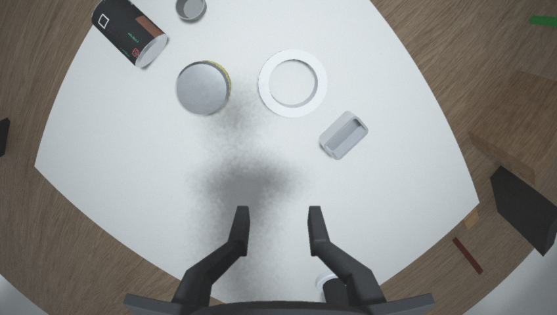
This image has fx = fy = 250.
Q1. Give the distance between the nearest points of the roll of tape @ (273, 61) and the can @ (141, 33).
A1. 15.3 cm

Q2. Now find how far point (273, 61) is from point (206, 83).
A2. 10.3 cm

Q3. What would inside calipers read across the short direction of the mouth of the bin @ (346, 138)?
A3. 3.4 cm

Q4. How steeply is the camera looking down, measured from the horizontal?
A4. 65°

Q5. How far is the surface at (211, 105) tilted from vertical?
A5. 90°

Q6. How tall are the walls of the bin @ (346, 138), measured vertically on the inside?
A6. 3.2 cm

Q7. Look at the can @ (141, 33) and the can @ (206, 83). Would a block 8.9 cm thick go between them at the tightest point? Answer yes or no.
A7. No

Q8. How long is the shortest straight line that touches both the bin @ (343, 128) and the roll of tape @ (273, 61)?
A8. 4.9 cm

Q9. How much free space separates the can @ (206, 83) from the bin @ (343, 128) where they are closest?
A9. 16.8 cm

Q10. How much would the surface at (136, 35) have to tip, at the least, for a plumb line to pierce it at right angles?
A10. 18°

